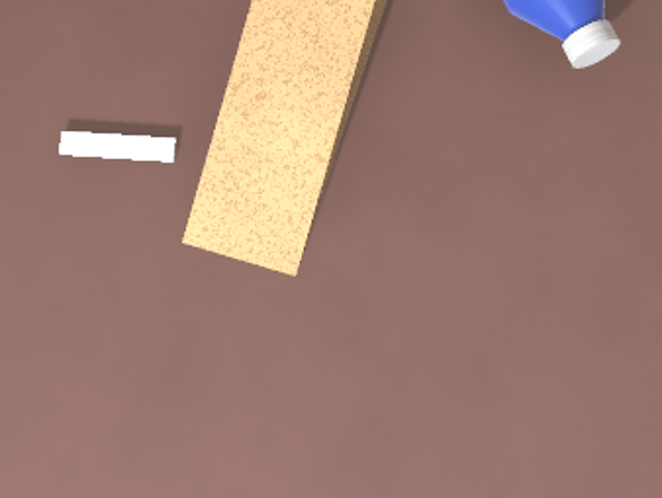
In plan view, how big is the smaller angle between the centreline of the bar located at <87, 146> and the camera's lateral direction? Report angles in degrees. roughly 5 degrees
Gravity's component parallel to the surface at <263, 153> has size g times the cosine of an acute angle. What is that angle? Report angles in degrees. roughly 73 degrees
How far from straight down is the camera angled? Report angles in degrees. roughly 15 degrees
